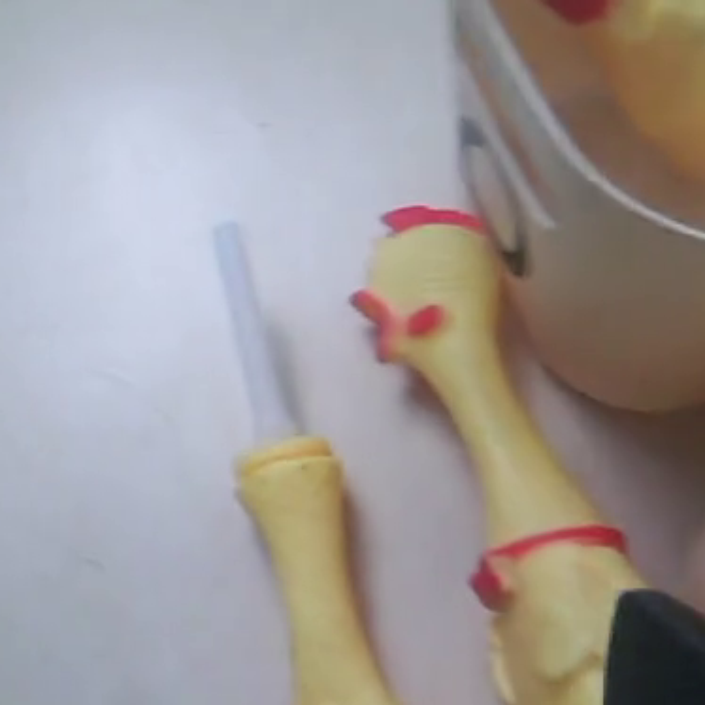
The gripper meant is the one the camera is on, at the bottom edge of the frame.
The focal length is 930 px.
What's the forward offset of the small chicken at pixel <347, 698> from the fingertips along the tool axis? 14.9 cm.
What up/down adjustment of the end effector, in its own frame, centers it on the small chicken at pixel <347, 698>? 11.8 cm down.
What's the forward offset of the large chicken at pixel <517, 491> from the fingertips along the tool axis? 16.8 cm.
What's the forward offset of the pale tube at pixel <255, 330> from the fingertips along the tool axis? 27.5 cm.
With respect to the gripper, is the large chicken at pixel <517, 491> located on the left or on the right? Right.
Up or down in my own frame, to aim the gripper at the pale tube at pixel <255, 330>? Down.
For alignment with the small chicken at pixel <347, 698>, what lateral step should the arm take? 2.6 cm right.
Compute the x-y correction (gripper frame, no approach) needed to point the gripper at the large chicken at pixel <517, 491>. 8.0 cm right, then 5.3 cm down.
